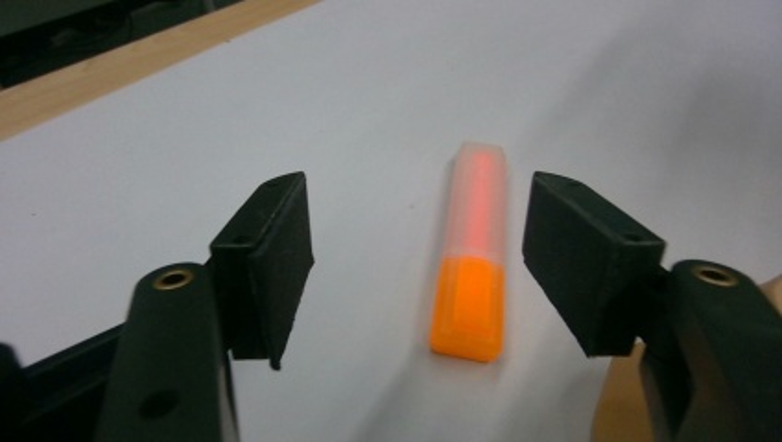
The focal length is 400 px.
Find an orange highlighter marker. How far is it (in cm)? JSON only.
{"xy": [465, 336], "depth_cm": 14.3}
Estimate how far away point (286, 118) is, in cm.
24.7
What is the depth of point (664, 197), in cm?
20.9
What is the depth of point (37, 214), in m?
0.192
